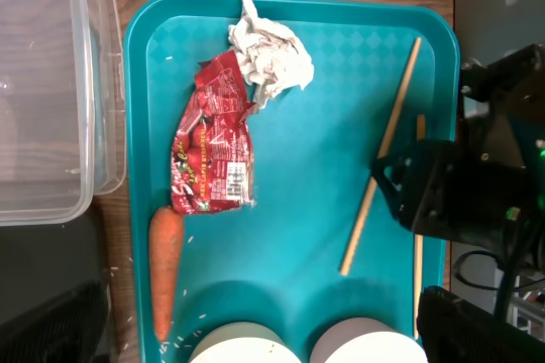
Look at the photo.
lateral correction for the chopstick @ (394,120):
right 128 mm
gap fingertips the carrot @ (167,223):
200 mm
fingers to the chopstick @ (394,120) forward along the approach axis:
245 mm
the snack wrapper @ (212,155) horizontal offset from tool tip:
left 43 mm
the tray @ (258,277) offset from the fingertips along pointing direction:
179 mm
